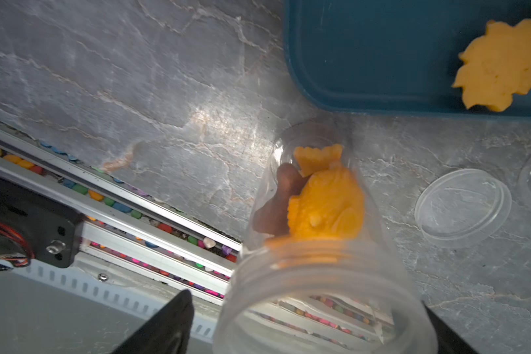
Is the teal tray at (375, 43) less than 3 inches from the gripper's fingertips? No.
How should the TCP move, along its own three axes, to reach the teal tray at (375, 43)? Right 1.9 inches; up 3.8 inches; forward 3.5 inches.
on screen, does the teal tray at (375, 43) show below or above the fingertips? Above.
